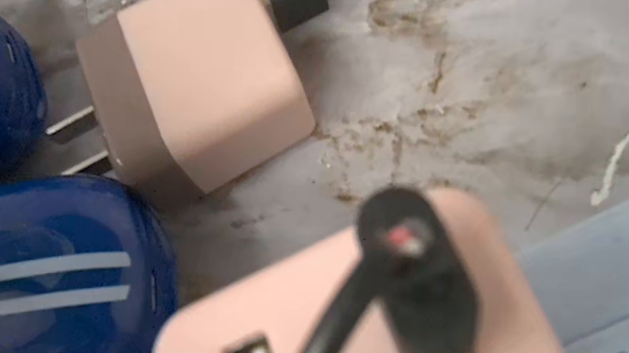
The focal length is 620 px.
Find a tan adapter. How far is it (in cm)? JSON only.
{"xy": [200, 104], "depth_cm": 13.2}
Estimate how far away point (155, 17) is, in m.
0.14
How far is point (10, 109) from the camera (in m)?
0.15
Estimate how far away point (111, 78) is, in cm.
13.7
